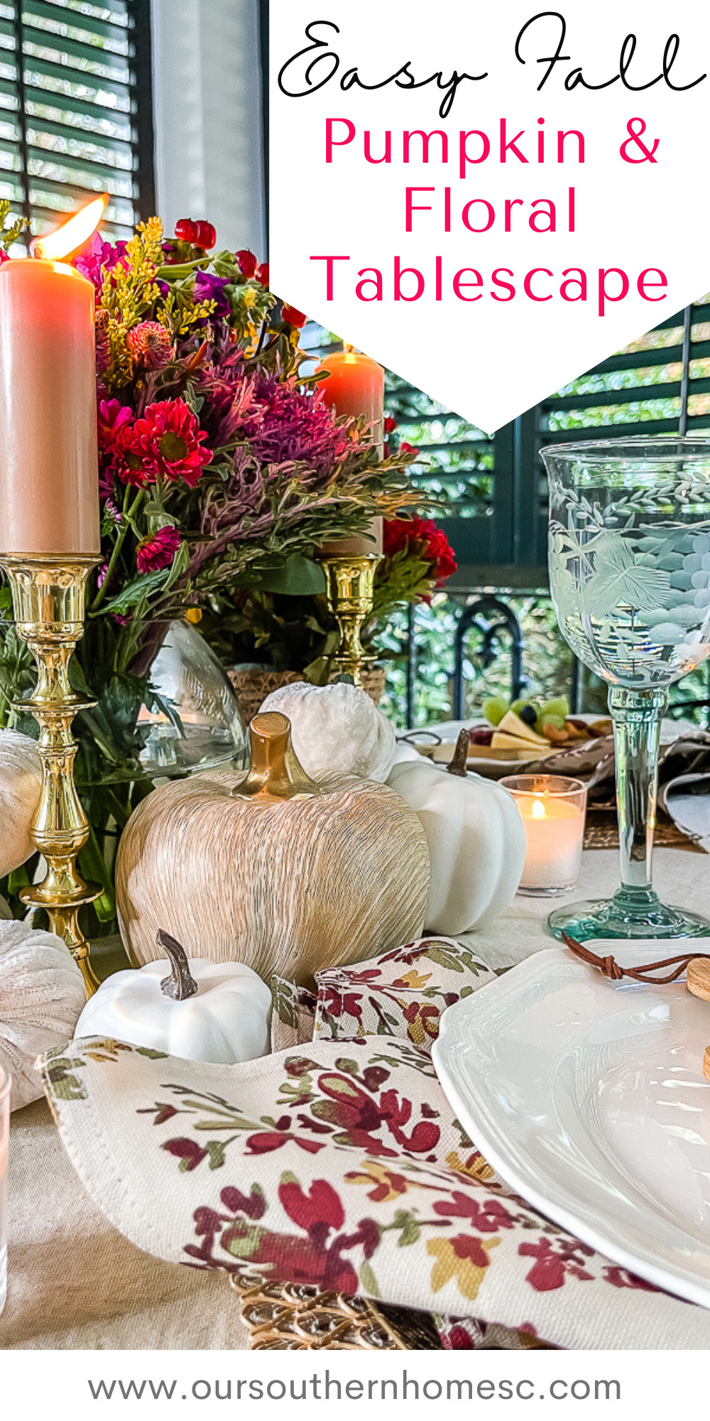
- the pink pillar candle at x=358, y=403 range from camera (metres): 0.959
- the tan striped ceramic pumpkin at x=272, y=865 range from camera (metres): 0.680
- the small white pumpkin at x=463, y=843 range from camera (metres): 0.799
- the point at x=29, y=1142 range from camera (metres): 0.597
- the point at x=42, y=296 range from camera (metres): 0.666
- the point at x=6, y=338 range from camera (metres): 0.667
